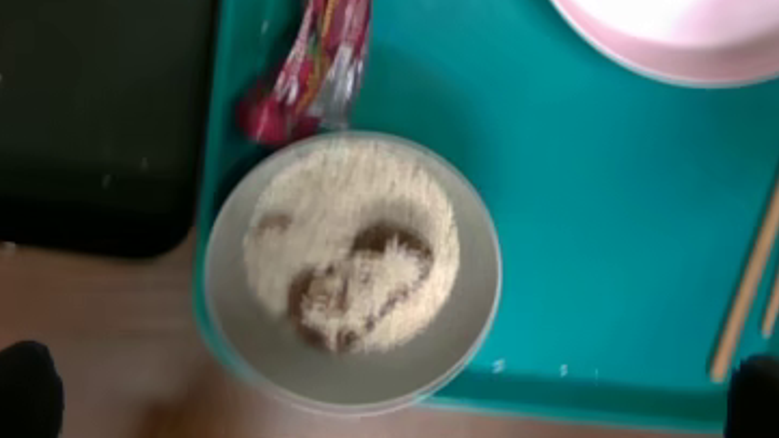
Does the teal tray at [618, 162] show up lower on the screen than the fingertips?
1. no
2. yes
1.
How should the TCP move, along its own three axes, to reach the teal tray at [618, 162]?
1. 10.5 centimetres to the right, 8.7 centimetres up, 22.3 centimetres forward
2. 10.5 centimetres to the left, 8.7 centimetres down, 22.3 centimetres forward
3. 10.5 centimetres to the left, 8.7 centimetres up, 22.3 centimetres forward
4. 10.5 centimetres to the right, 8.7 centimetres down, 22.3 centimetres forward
4.
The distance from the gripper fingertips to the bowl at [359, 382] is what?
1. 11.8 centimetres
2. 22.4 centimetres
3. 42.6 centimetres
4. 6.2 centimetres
2.
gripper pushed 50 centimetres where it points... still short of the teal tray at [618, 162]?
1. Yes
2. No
2.
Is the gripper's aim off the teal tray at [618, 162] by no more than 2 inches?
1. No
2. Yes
1.
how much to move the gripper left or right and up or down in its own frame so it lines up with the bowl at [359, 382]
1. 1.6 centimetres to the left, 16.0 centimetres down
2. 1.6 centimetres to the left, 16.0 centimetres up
1.
